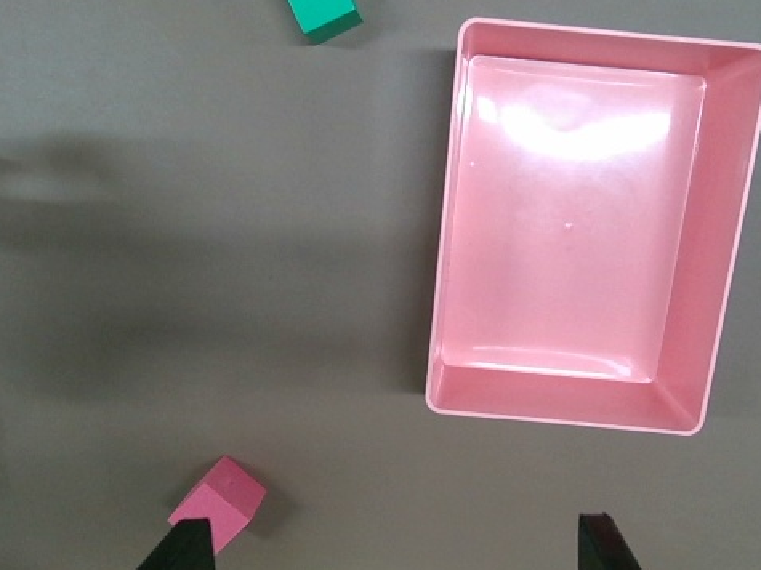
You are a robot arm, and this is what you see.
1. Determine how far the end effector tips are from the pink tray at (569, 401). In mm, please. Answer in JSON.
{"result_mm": 432}
